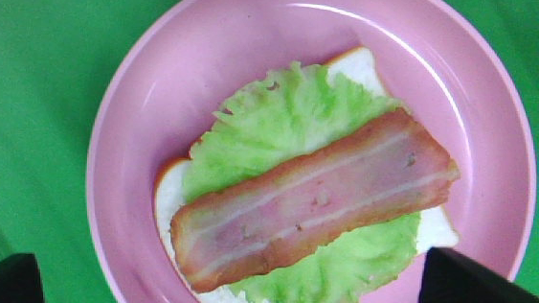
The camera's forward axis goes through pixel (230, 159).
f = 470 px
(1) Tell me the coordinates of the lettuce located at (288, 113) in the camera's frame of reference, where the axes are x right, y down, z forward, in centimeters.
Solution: (2.7, -2.1, 22.2)
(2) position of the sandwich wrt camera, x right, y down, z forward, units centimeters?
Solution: (3.3, 2.2, 22.2)
